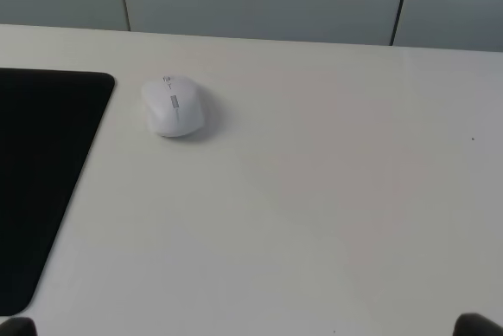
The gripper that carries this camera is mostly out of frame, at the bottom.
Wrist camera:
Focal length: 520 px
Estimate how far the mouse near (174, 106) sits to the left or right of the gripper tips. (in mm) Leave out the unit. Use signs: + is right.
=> -44
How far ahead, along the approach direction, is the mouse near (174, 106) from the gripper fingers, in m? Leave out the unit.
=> 0.424
